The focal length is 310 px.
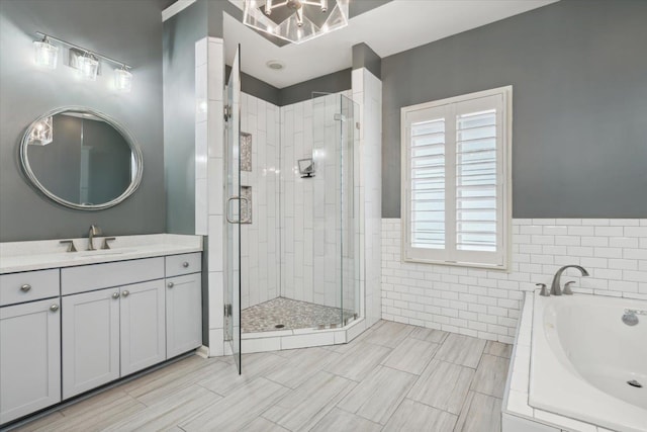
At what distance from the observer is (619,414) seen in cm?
97

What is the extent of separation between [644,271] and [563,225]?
1.87 feet

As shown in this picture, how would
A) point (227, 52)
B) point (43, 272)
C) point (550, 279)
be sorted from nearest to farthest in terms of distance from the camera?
point (43, 272), point (550, 279), point (227, 52)

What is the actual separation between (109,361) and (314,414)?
137 cm

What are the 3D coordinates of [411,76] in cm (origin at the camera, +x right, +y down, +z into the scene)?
(94, -148, 326)

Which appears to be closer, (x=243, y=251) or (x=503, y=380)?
(x=503, y=380)

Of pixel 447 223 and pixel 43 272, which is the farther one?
pixel 447 223

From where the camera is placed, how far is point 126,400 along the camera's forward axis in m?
1.94

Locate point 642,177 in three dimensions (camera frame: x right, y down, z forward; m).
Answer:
(2.33, -0.28, 2.24)

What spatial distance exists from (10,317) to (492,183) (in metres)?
3.46

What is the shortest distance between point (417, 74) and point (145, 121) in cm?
271

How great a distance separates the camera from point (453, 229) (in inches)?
116

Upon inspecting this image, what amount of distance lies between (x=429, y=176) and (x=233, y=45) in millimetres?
2387

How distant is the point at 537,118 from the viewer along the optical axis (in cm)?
261

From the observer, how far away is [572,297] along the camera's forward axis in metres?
2.28

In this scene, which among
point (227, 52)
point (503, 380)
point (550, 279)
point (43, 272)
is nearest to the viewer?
point (43, 272)

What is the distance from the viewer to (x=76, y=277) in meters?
1.88

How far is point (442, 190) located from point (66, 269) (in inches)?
118

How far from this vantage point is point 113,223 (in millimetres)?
2584

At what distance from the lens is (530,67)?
265 cm

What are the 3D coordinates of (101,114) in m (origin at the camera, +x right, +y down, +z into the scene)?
(-1.80, -0.82, 2.49)

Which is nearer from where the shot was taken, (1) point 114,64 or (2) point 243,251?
(1) point 114,64

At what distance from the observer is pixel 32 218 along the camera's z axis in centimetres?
216
